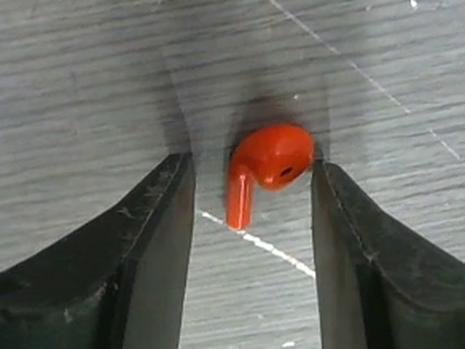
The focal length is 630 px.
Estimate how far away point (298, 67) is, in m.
0.14
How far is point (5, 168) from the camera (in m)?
0.15
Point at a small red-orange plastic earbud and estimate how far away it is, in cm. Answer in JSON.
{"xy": [274, 155], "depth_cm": 14.2}
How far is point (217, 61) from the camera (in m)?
0.14
